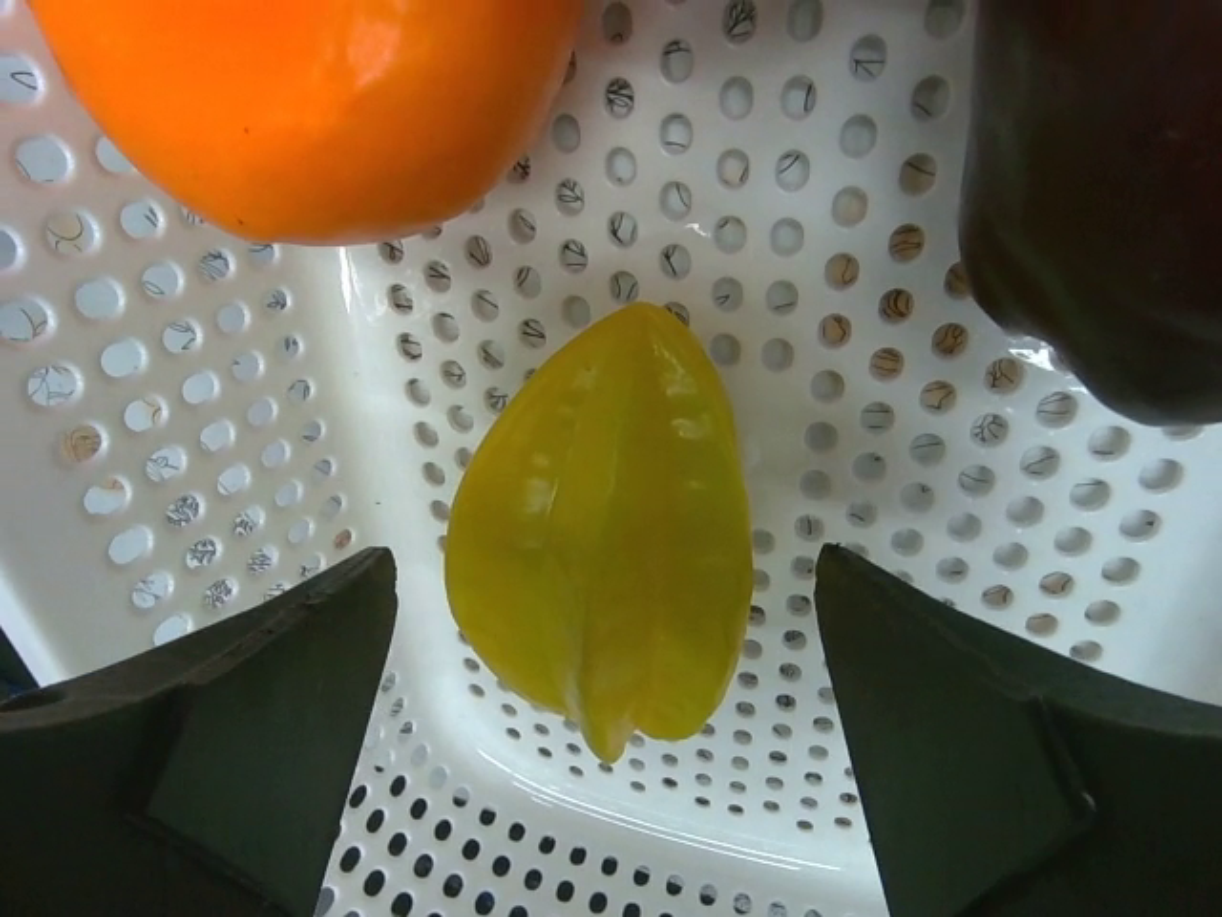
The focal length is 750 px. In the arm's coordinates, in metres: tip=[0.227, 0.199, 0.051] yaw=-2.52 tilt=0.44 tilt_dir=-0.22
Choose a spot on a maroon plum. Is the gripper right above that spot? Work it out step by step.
Maroon plum: pixel (1098, 191)
Where the gripper would land: (604, 563)
Offset right in the image ≈ 0.060 m
Offset up in the image ≈ 0.079 m
Image right, in the arm's axes = (cos(yaw), sin(yaw)) = (cos(-2.52), sin(-2.52)) = (-0.813, -0.582)
Image up, in the arm's axes = (-sin(yaw), cos(yaw)) = (0.582, -0.813)
Move = offset right × image right + offset up × image up = 0.060 × (-0.813, -0.582) + 0.079 × (0.582, -0.813) = (-0.003, -0.099) m
Goal = tip + move = (0.227, 0.199) + (-0.003, -0.099) = (0.224, 0.100) m
Length of the move = √((-0.003)² + (-0.099)²) = 0.099 m
Lined up (within 0.02 m)? 0.099 ≥ 0.02, so no
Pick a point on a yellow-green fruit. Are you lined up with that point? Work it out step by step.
Yellow-green fruit: pixel (602, 526)
Where the gripper would land: (604, 563)
Offset right in the image ≈ 0.004 m
Offset up in the image ≈ 0.022 m
Image right, in the arm's axes = (cos(yaw), sin(yaw)) = (cos(-2.52), sin(-2.52)) = (-0.813, -0.582)
Image up, in the arm's axes = (-sin(yaw), cos(yaw)) = (0.582, -0.813)
Move = offset right × image right + offset up × image up = 0.004 × (-0.813, -0.582) + 0.022 × (0.582, -0.813) = (0.010, -0.020) m
Goal = tip + move = (0.227, 0.199) + (0.010, -0.020) = (0.237, 0.179) m
Length of the move = √(0.010² + (-0.020)²) = 0.022 m
Lined up (within 0.02 m)? 0.022 ≥ 0.02, so no
